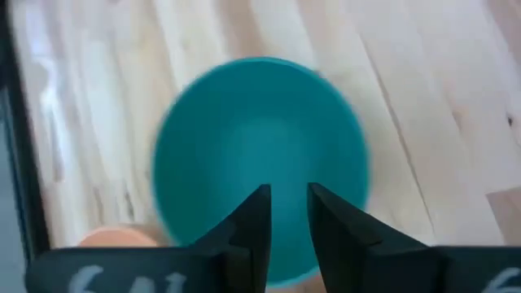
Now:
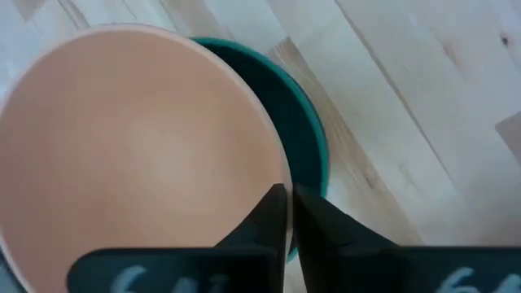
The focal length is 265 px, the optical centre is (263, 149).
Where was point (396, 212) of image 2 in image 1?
hidden
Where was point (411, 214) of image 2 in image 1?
hidden
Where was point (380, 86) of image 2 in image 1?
[389, 131]
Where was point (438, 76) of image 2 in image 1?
[443, 135]
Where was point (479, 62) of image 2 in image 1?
[482, 133]
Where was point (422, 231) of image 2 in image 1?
hidden
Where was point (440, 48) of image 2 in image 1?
[449, 112]
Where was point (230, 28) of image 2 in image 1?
[272, 49]
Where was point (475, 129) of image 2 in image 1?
[466, 193]
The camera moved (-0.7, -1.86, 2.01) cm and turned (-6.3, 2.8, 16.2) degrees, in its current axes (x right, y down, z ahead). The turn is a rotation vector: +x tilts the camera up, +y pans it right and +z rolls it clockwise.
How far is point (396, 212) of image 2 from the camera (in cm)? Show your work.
In image 1: hidden, so can't triangulate
Estimated depth ≈ 21.8 cm
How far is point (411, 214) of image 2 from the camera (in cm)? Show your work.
In image 1: hidden, so can't triangulate
Estimated depth ≈ 21.5 cm
